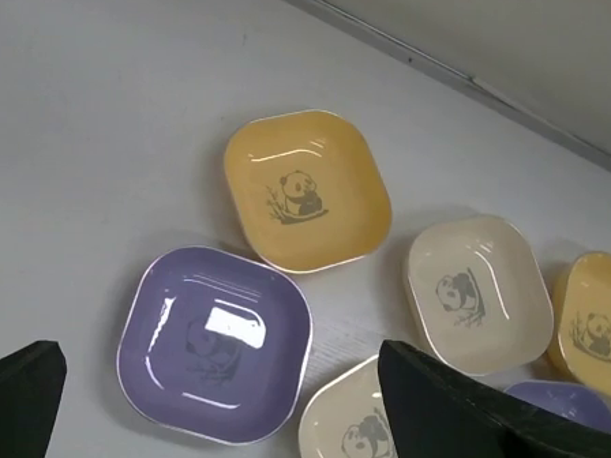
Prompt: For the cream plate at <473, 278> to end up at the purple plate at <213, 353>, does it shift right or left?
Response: left

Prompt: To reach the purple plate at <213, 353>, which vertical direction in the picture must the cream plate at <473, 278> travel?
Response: down

